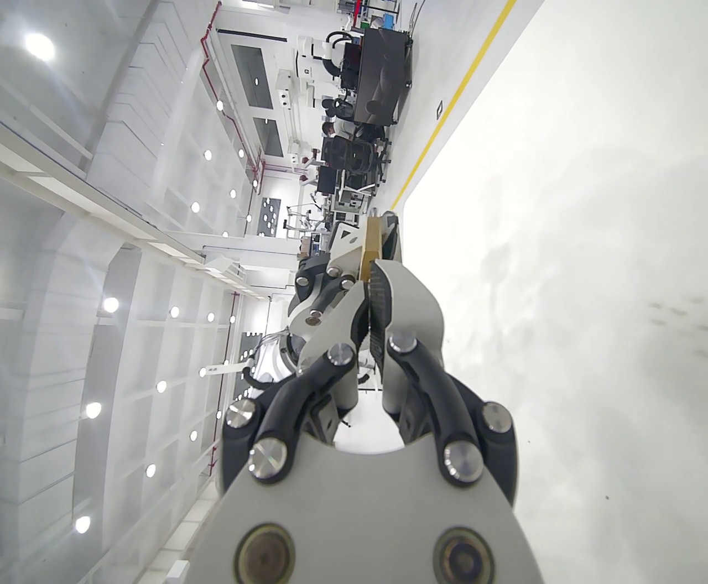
Q: The surface at [561, 406] — depth? No need to be exact. Reply in plain English.
A: Depth: 0.2 m.
Q: Camera distance of the surface at [149, 191]? No need to be exact. Reply in plain English.
A: Maybe 3.7 m.
Q: What's the camera's distance to the surface at [591, 74]? No need to be exact. Reply in plain English.
A: Close to 0.2 m.
Q: What distance is the surface at [175, 99] from the camera at? No need to be exact. Reply in plain English.
A: Depth: 4.1 m.
Q: Is the surface at [617, 362] or is the surface at [248, 11] the farther one from the camera? Reply in plain English.
A: The surface at [248, 11] is further away.
